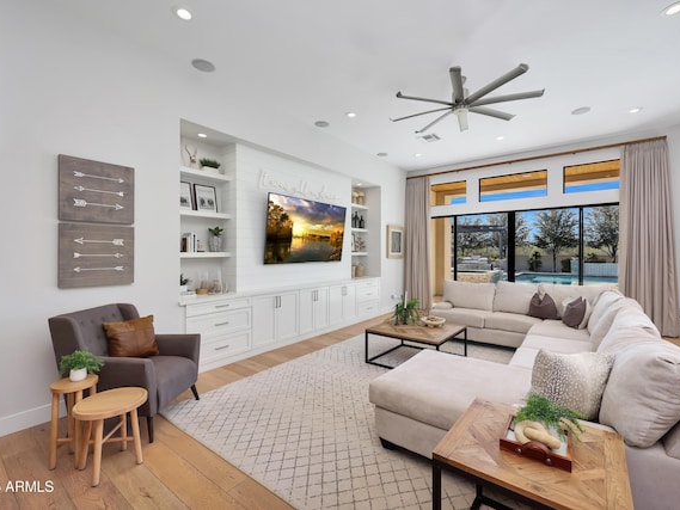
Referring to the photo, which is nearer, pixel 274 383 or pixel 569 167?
pixel 274 383

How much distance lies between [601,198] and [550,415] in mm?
5679

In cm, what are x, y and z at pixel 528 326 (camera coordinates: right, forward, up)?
(249, 417, -94)

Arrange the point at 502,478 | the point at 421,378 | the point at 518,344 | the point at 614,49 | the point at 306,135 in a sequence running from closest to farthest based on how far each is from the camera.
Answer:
the point at 502,478, the point at 421,378, the point at 614,49, the point at 518,344, the point at 306,135

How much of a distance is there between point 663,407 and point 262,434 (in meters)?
2.32

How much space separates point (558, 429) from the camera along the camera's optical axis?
127 centimetres

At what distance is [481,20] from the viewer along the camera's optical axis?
105 inches

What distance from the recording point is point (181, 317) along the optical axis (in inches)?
138

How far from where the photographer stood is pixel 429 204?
7.20 m

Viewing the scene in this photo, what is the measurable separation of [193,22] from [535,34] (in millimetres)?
2975

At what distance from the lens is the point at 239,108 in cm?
408

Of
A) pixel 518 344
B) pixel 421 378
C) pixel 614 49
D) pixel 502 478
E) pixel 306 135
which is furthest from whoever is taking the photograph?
pixel 306 135

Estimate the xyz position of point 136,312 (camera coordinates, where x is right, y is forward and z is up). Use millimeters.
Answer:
(-1796, 2931, -509)

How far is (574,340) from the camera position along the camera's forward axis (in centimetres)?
333

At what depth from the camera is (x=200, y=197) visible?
4.14 m

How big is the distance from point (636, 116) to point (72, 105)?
6711mm

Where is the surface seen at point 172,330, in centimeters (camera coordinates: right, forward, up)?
(-174, 343, -79)

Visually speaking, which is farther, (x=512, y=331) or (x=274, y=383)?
(x=512, y=331)

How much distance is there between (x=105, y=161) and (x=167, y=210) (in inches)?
26.0

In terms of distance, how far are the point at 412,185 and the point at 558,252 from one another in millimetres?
3237

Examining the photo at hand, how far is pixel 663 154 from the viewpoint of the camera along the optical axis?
4.79 meters

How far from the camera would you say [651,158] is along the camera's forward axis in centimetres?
488

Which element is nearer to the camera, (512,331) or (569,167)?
(512,331)
